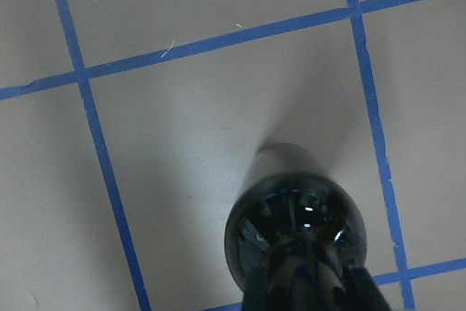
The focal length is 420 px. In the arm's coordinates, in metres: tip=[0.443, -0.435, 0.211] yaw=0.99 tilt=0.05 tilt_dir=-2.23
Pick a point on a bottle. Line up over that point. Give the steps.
Bottle: pixel (297, 238)
Where the gripper would land: (308, 292)
Offset right in the picture ~ -0.004 m
Offset up in the picture ~ 0.008 m
Picture right, in the arm's axes = (cos(yaw), sin(yaw)) = (cos(0.99), sin(0.99)) = (0.549, 0.836)
Picture up, in the arm's axes = (-sin(yaw), cos(yaw)) = (-0.836, 0.549)
Move = offset right * picture right + offset up * picture up = -0.004 * (0.549, 0.836) + 0.008 * (-0.836, 0.549) = (-0.009, 0.001) m
Target = tip + move = (0.443, -0.435) + (-0.009, 0.001) = (0.434, -0.434) m
Distance to move = sqrt((-0.009)**2 + 0.001**2) = 0.009 m
Lined up before the move (within 0.02 m)? 0.009 < 0.02, so yes
